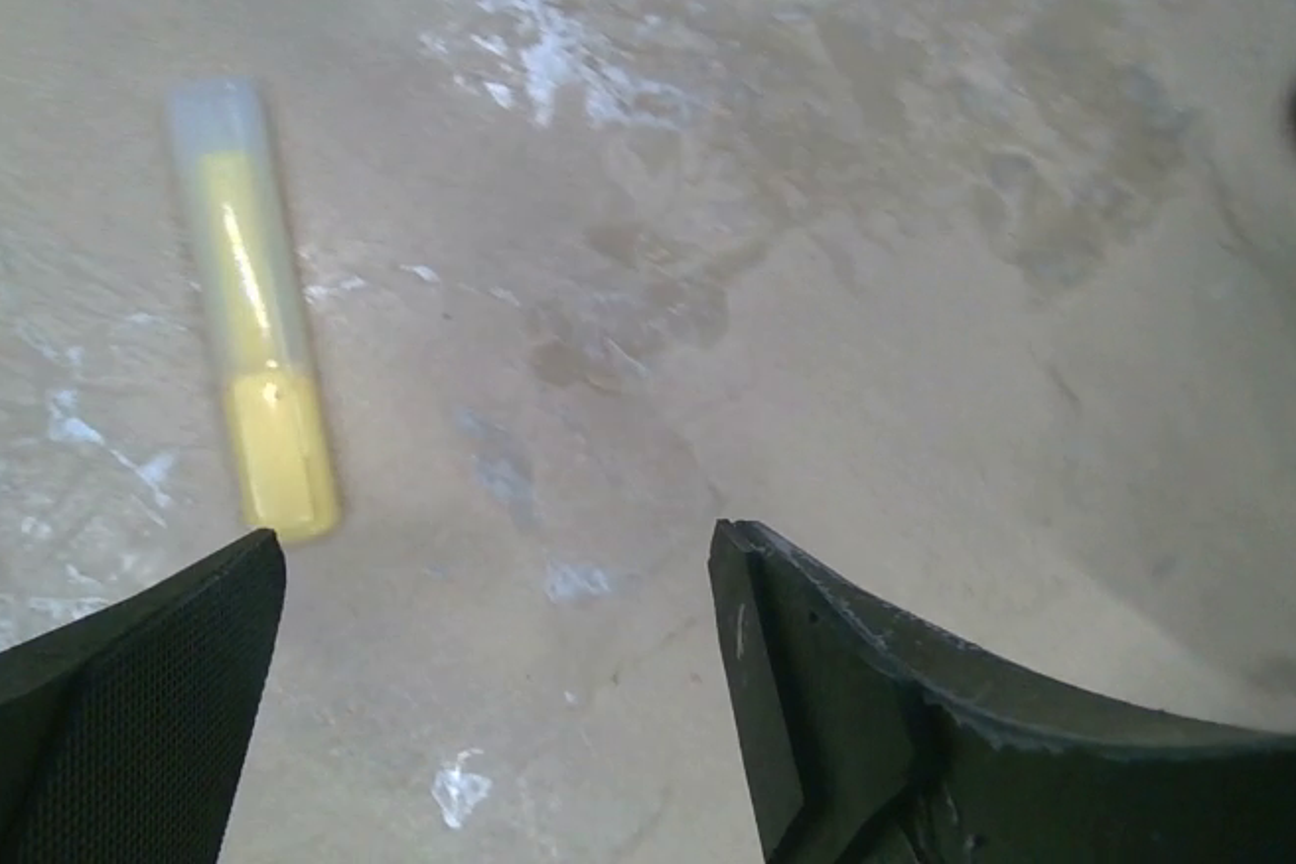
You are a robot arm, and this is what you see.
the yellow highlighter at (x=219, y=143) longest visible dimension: 11.7cm
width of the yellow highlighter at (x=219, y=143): 2.3cm
